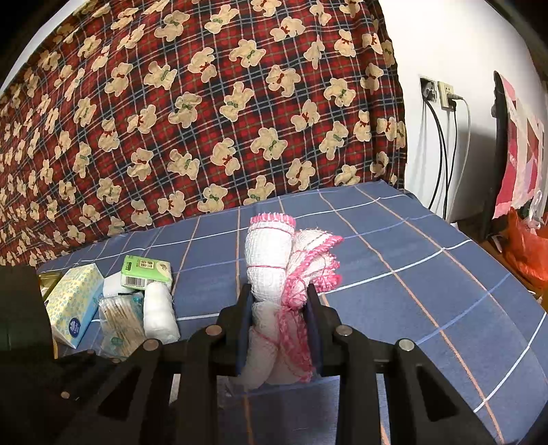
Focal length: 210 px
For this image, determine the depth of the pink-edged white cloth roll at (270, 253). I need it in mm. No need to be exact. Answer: Roughly 110 mm.
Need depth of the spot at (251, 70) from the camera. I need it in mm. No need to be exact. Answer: 323 mm from the camera.
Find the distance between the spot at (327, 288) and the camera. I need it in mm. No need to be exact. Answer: Around 117 mm.
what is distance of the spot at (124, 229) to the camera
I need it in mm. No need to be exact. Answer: Maybe 437 mm.
